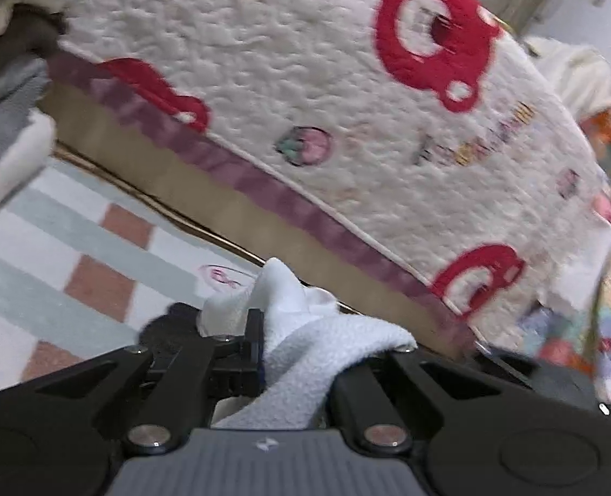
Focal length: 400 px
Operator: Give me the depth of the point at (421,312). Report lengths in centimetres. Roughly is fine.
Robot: 78 centimetres
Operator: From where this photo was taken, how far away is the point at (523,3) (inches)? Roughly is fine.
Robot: 78 inches
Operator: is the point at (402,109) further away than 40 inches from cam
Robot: No
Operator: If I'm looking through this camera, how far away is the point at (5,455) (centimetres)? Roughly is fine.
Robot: 4 centimetres
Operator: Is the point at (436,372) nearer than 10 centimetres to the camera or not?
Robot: Yes
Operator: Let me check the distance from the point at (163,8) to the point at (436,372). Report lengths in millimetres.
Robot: 543 millimetres
